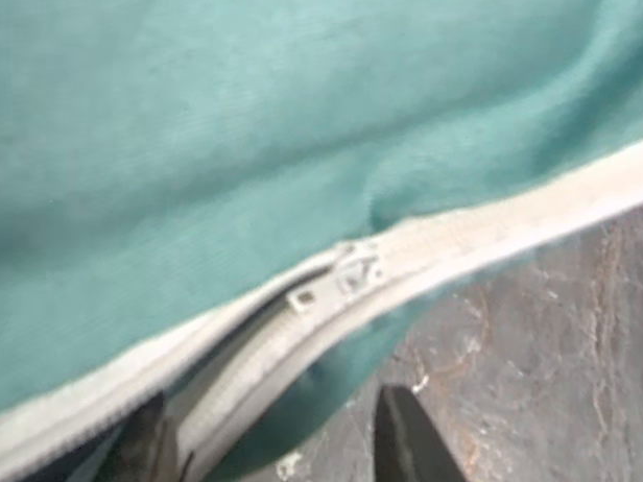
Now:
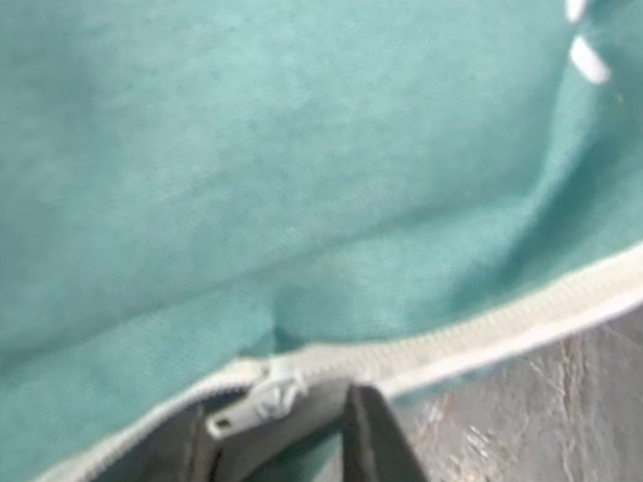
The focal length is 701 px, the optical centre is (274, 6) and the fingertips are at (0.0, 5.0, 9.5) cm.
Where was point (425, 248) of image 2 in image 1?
[507, 119]
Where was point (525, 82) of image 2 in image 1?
out of view
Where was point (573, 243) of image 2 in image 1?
[639, 116]
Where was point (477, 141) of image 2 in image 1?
[555, 26]
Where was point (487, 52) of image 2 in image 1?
out of view
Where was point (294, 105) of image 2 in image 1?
out of view
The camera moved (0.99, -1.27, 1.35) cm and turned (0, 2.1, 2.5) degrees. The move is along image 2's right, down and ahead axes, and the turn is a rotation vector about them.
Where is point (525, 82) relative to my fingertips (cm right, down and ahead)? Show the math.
In image 1: out of view, so can't triangulate
Estimated depth ≈ 9.0 cm
Right of the camera = (x - centre x) * depth / focal length = (525 - 274) * 9.0 / 701 = 3.2 cm
Down from the camera = (y - centre y) * depth / focal length = (82 - 6) * 9.0 / 701 = 1.0 cm
From the fingertips = (right, down, depth) - fingertips = (3.2, 1.0, 9.0) - (0.0, 5.0, 9.5) = (3.2, -4.0, -0.5) cm
Between the fingers? no
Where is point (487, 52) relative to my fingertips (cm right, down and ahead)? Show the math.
In image 1: out of view, so can't triangulate
Estimated depth ≈ 8.7 cm
Right of the camera = (x - centre x) * depth / focal length = (487 - 274) * 8.7 / 701 = 2.6 cm
Down from the camera = (y - centre y) * depth / focal length = (52 - 6) * 8.7 / 701 = 0.6 cm
From the fingertips = (right, down, depth) - fingertips = (2.6, 0.6, 8.7) - (0.0, 5.0, 9.5) = (2.6, -4.4, -0.8) cm
Between the fingers? no
